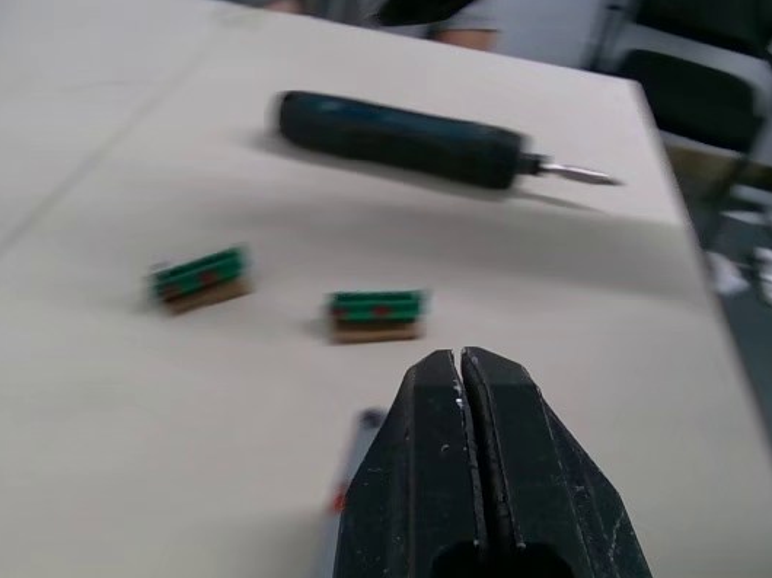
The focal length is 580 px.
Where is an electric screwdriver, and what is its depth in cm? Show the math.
Position in the image: (463, 152)
Edge pixels: (278, 114), (618, 182)
Size in pixels = √((618 − 278)² + (182 − 114)²) = 347 px
Physical size ≈ 24.4 cm
Depth = focal length × physical size ÷ size in pixels = 580 × 24.4 ÷ 347 = 40.8 cm
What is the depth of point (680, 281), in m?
0.346
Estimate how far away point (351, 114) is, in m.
0.378
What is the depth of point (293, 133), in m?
0.383
